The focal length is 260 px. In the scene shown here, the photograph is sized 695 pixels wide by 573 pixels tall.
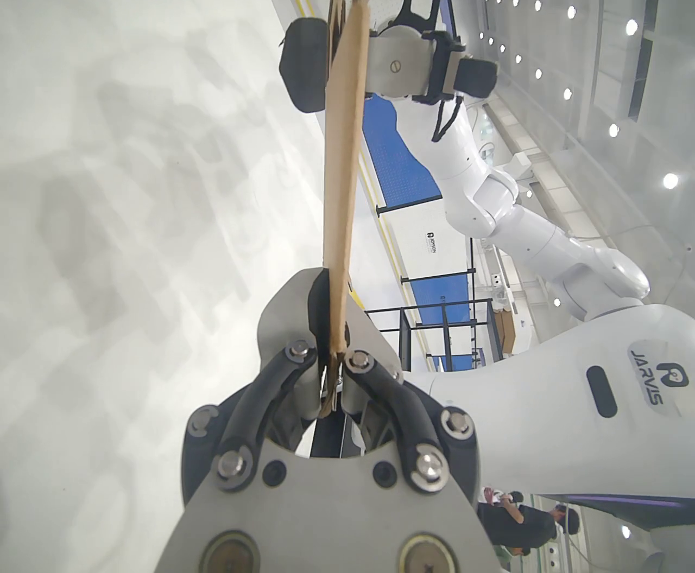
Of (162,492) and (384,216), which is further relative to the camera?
(384,216)

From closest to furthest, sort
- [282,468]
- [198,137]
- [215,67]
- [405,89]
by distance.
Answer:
[282,468], [405,89], [198,137], [215,67]

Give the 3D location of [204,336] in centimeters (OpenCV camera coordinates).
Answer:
(-12.0, 4.3, 24.2)

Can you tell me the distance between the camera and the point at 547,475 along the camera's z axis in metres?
0.340

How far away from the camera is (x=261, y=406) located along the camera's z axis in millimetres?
73

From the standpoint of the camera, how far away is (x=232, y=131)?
307mm

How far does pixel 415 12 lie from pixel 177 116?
246mm

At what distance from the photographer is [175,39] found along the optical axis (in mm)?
238

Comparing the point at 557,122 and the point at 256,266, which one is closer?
the point at 256,266

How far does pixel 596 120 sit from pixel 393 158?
3.629 meters

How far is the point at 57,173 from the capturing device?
0.490ft

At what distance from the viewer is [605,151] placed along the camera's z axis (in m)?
3.643

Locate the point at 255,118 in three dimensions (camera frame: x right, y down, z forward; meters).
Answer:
(-0.106, -0.239, 0.351)

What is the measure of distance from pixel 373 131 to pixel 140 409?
10.698 ft

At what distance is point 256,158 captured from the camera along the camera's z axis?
1.136ft

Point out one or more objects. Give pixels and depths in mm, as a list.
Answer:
- desk (135,216): 195 mm
- cardboard (340,189): 91 mm

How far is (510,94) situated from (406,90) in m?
7.462

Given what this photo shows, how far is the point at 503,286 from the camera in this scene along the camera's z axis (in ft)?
15.348
